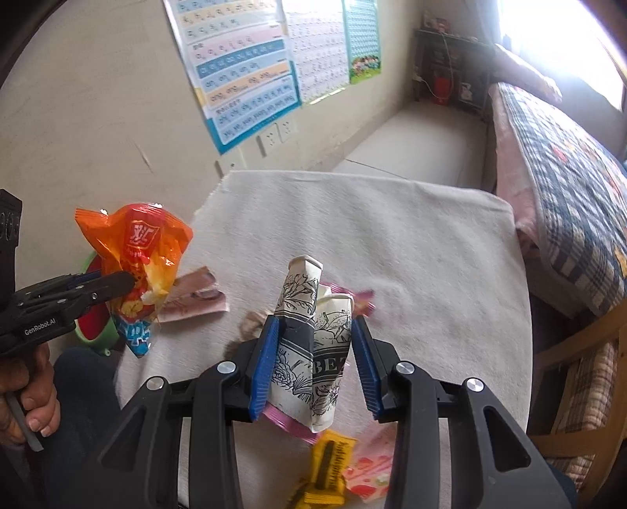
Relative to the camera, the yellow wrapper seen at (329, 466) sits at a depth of 0.142 meters.
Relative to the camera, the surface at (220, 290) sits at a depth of 0.293 meters.
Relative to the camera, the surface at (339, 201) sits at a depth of 0.353 meters.
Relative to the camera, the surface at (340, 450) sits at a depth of 0.153 meters.
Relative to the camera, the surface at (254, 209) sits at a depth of 0.369 meters.
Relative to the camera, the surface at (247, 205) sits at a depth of 0.376 meters.
